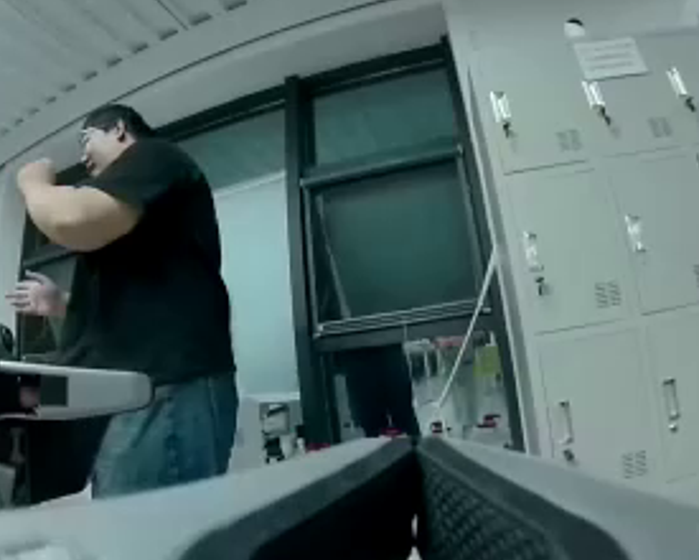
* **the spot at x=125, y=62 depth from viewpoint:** 2.23 metres
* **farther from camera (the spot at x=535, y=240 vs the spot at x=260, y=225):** the spot at x=260, y=225
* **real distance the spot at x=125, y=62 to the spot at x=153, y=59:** 0.26 metres
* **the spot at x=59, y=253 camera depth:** 2.72 metres
